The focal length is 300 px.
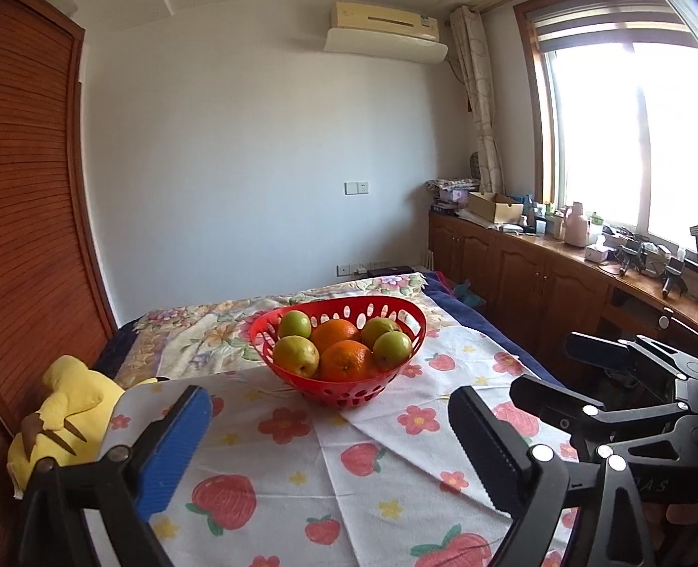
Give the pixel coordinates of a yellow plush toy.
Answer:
(67, 406)

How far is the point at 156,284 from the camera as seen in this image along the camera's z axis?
1880 millimetres

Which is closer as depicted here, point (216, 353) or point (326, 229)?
point (216, 353)

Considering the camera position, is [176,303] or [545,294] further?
[176,303]

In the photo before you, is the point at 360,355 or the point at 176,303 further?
the point at 176,303

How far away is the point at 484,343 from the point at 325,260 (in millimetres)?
1760

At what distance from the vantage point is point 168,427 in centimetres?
7.8

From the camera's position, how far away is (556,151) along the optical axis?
1504mm

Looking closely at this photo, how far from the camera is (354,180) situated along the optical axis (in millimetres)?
2062

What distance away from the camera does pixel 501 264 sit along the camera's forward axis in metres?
1.622

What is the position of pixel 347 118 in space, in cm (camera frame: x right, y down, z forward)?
(0.2, -114.4, 188.9)

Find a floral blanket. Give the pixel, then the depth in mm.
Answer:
(196,332), 1082 mm

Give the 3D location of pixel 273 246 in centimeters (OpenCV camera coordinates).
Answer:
(-52.5, -26.2, 206.2)

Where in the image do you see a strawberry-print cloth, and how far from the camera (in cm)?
(284, 470), 29.1 cm

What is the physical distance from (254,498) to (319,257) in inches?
78.04

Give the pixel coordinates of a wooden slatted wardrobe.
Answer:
[13,223]

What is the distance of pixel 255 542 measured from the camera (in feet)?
0.660

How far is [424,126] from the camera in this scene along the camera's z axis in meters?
2.050

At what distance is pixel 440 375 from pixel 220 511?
368mm

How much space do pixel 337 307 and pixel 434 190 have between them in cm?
192.2

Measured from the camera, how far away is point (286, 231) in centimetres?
205.5

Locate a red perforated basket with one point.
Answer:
[334, 389]
